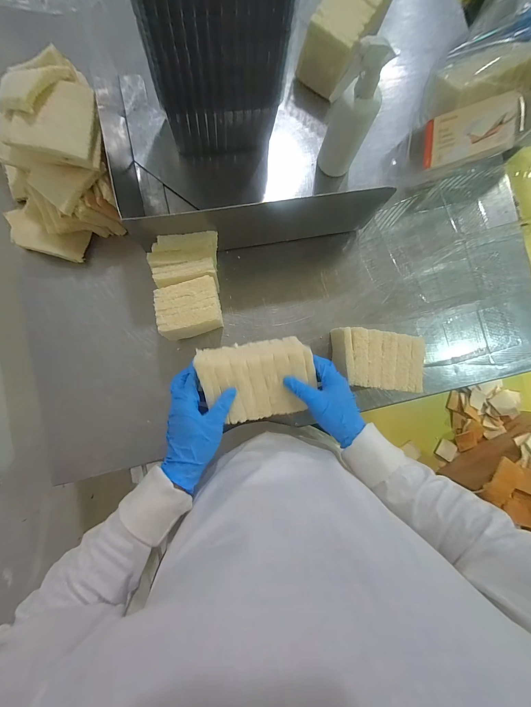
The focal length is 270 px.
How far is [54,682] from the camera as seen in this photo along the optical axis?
0.185m

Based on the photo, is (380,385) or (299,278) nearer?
(380,385)

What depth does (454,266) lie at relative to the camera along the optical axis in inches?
21.84

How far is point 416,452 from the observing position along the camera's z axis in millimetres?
1364

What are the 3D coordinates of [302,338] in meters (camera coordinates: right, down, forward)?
(0.072, -0.030, 0.530)

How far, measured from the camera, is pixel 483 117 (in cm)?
47.4

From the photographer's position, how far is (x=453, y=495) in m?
0.322

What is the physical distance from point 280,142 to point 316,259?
0.266m

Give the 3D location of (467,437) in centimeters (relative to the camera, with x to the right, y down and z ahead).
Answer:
(105.2, 43.9, 142.4)

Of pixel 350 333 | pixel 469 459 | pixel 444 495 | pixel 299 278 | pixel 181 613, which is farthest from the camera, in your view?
pixel 469 459

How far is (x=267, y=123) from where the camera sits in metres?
0.497

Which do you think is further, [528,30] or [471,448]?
[471,448]

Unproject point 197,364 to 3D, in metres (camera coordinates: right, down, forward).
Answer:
(-0.093, 0.015, 0.372)

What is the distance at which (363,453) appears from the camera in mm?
360

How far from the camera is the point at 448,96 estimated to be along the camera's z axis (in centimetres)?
50.1

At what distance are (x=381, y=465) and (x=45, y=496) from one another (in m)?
0.705

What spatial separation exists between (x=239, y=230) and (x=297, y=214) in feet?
0.402

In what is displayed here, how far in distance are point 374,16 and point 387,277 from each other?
47.5 centimetres

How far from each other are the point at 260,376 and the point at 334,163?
0.468 metres

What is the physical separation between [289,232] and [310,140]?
0.215 meters

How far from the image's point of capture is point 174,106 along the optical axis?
0.434 meters

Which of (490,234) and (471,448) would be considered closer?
(490,234)

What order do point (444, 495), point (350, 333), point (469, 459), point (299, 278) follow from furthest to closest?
point (469, 459)
point (299, 278)
point (350, 333)
point (444, 495)
